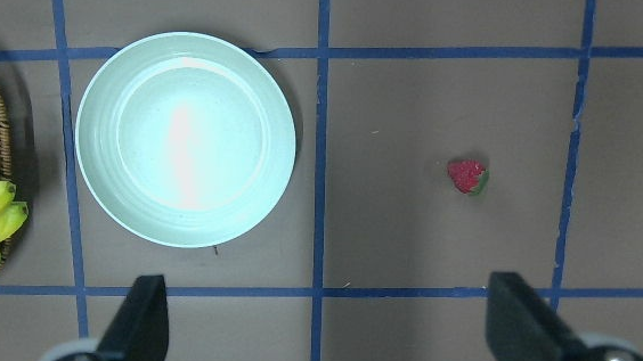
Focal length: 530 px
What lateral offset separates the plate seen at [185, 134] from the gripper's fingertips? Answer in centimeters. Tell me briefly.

11.4 cm to the left, approximately.

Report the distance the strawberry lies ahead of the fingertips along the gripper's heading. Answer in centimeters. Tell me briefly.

About 32.3 cm.

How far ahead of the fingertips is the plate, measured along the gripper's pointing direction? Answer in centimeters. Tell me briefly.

33.9 cm.

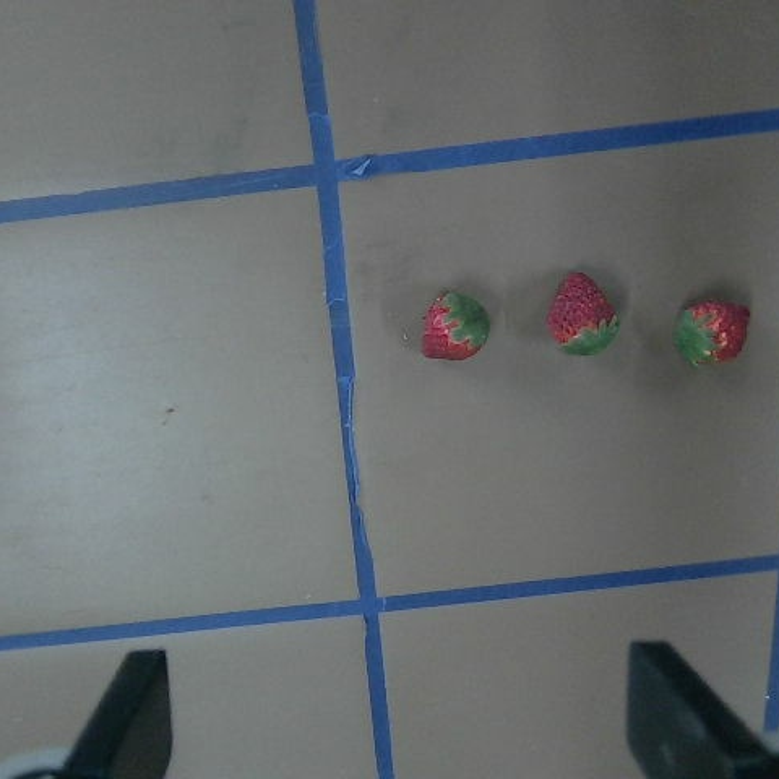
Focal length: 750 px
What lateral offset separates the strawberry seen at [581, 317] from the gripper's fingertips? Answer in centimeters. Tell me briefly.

10.0 cm to the right, approximately.

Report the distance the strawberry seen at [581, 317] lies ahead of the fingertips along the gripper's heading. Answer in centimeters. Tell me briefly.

About 20.0 cm.

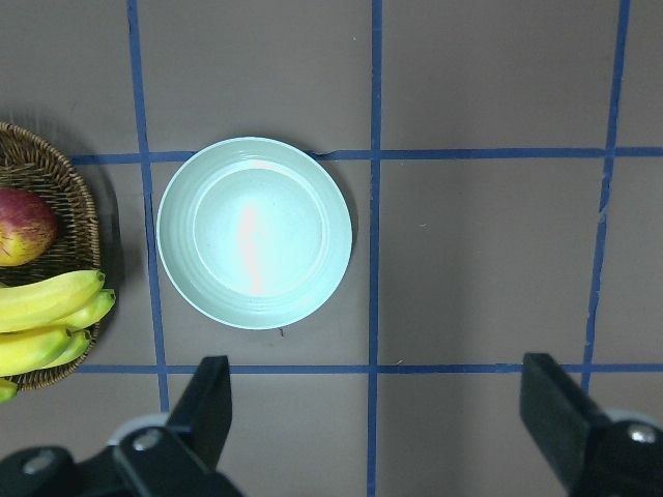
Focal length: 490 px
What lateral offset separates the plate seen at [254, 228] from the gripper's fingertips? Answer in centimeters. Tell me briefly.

10.9 cm to the left, approximately.

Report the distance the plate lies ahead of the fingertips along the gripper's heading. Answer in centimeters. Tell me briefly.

About 35.0 cm.

